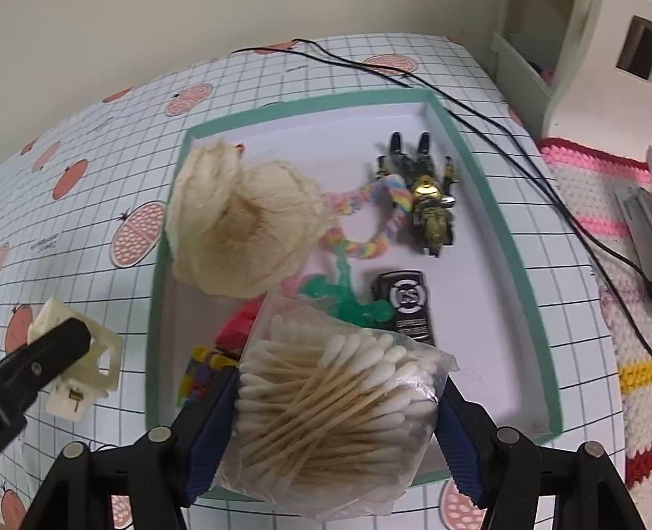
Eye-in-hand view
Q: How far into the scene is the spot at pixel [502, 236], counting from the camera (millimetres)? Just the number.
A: 186
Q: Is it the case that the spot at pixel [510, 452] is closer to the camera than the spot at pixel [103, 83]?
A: Yes.
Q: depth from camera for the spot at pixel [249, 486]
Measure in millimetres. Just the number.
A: 91
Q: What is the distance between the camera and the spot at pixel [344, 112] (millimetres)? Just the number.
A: 276
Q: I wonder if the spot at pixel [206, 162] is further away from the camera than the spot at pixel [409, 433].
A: Yes.
